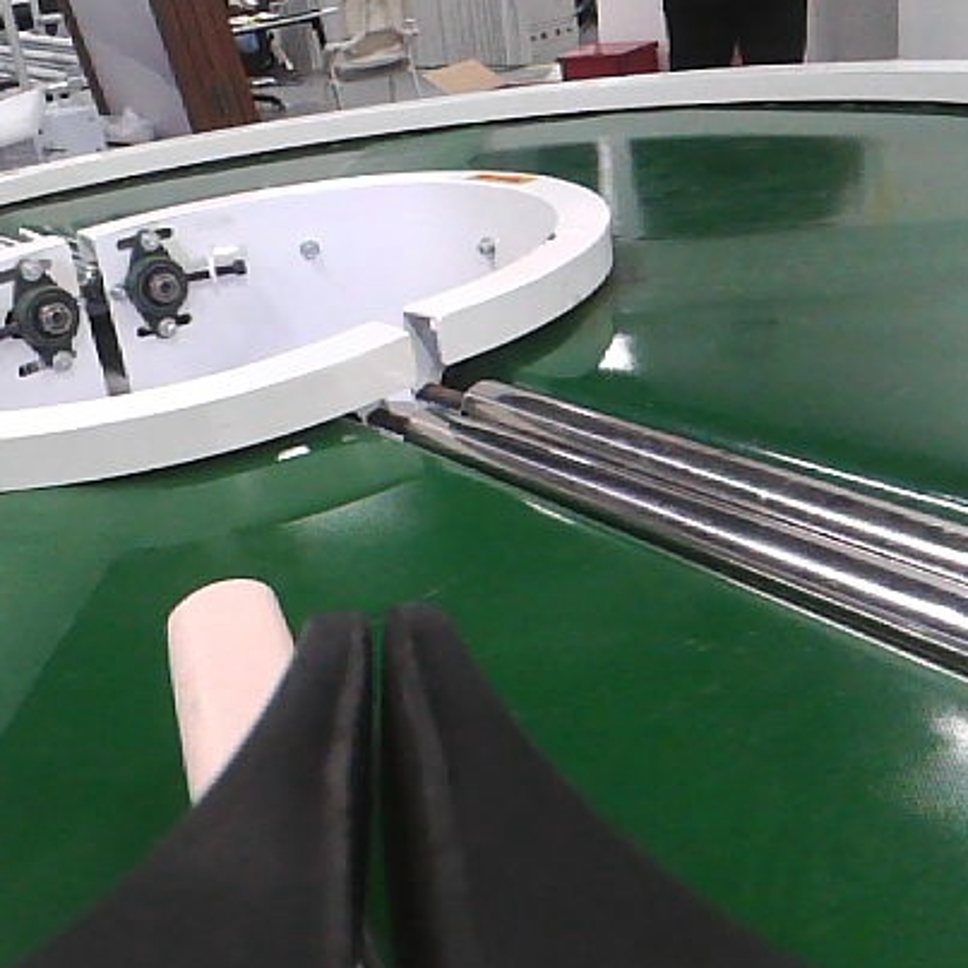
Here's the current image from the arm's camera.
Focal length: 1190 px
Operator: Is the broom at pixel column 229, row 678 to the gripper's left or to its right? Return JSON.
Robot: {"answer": "left"}
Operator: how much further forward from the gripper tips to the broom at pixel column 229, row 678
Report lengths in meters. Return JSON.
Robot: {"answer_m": 0.19}
